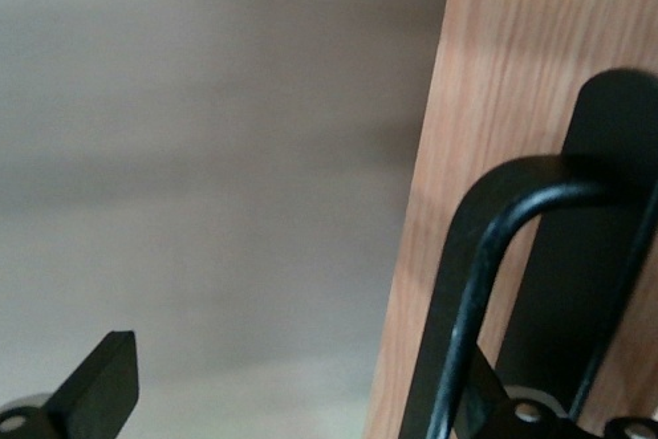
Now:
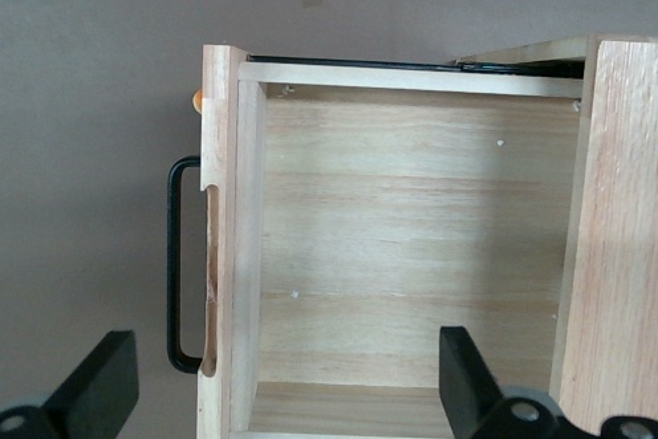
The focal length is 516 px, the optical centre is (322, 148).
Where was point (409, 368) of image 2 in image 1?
out of view
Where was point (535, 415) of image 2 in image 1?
on the gripper
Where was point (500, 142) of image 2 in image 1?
out of view
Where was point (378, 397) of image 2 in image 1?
out of view
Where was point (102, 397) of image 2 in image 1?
on the gripper
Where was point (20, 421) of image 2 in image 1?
on the gripper
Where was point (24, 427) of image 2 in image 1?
on the gripper
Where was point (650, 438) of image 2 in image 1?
on the gripper
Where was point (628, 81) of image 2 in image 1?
out of view
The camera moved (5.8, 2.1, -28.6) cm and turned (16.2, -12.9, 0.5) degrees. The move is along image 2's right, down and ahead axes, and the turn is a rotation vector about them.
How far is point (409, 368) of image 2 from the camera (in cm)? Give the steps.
In image 1: out of view, so can't triangulate
Depth: about 45.2 cm
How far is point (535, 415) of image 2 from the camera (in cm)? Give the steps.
In image 1: it moves with the camera, so can't triangulate
Depth: about 10.1 cm
